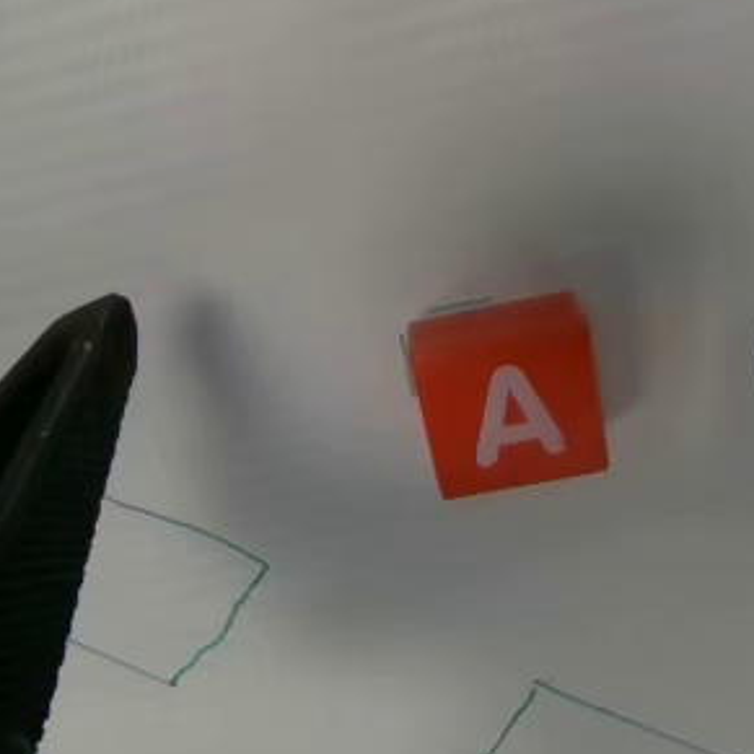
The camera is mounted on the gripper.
Q: Could you tell me the width of the orange block at (501, 356)?
A: 2.8 cm
